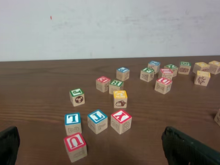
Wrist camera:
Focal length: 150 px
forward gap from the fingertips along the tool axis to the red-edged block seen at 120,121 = 14.9 centimetres
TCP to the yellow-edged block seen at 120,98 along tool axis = 21.8 centimetres
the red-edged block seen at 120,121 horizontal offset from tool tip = 5.9 centimetres right
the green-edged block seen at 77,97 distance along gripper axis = 23.4 centimetres
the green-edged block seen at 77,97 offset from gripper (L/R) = 2.9 centimetres left
